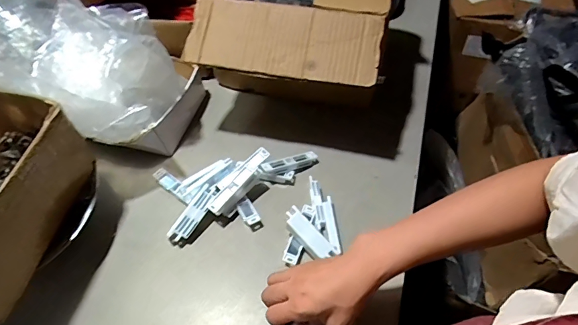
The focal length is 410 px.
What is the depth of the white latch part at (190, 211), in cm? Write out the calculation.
Edge pixels: (213, 186), (172, 243)
Actual size ≈ 10.3 cm
Size in pixels = √((213 - 172)² + (243 - 186)²) = 70 px
Depth = focal length · actual size / size in pixels = 410 · 10.3 / 70 = 60.3 cm
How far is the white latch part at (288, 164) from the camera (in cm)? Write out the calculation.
Edge pixels: (261, 170), (317, 156)
Actual size ≈ 9.5 cm
Size in pixels = √((317 - 261)² + (170 - 156)²) = 58 px
Depth = focal length · actual size / size in pixels = 410 · 9.5 / 58 = 67.2 cm
